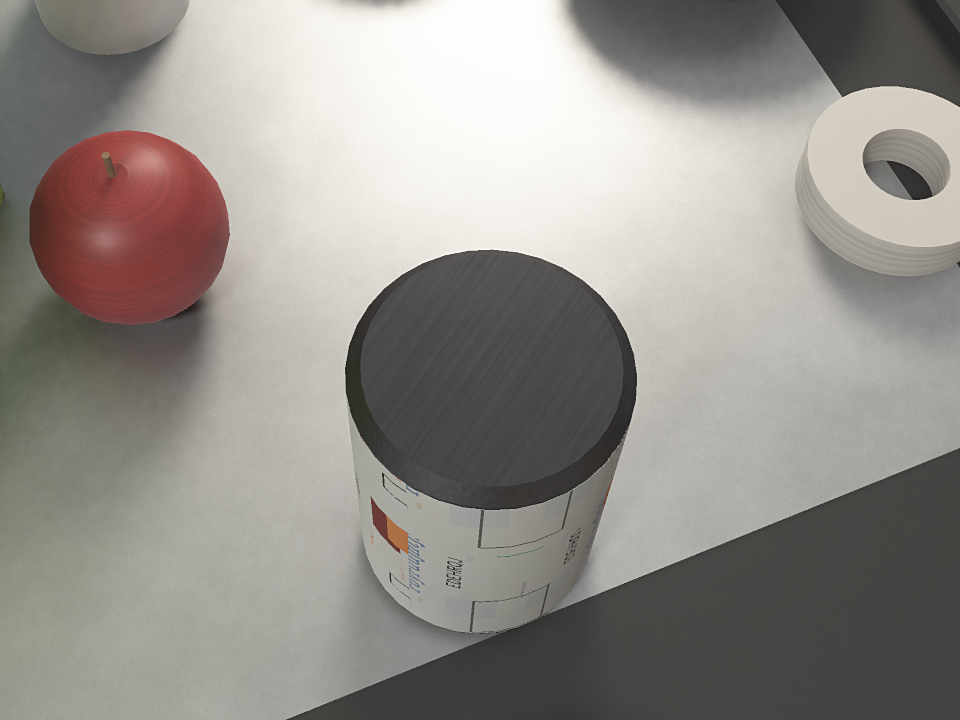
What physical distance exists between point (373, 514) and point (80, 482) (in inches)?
4.74

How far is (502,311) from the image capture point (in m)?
0.341

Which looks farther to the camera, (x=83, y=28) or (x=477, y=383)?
(x=83, y=28)

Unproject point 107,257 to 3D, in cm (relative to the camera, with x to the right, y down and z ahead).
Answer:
(-11.6, -3.2, 41.4)

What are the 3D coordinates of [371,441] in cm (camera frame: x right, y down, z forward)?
(-2.7, 2.0, 32.5)

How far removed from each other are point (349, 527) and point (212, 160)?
156mm

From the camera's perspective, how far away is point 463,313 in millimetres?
340

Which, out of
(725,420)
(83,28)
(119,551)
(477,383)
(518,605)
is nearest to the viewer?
(477,383)

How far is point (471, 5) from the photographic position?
536 mm

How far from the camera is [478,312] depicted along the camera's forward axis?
1.116ft

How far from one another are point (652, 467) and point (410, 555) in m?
0.110

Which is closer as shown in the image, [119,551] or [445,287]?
[445,287]

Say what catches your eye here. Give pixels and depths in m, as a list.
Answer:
- can [485,434]: 0.324 m

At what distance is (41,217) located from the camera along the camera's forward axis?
0.421m

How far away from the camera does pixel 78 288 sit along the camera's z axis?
16.64 inches

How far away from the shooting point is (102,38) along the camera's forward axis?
509 millimetres

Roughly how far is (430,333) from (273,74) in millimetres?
218

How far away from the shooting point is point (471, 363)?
1.093ft
